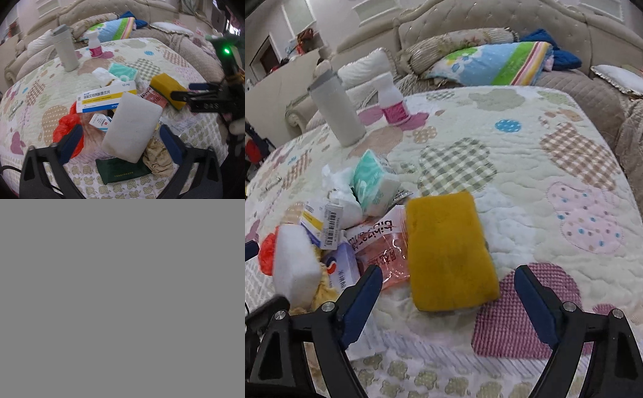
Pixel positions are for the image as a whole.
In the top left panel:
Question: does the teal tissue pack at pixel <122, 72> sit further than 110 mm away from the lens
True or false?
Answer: True.

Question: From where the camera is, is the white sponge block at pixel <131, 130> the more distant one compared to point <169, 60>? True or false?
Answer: False.

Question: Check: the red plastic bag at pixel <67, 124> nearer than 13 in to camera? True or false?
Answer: True.

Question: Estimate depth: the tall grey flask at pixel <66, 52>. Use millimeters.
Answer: 241 mm.

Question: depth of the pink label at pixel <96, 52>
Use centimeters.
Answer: 31.9 cm.

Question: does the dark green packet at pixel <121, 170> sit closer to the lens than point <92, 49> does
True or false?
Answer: True.

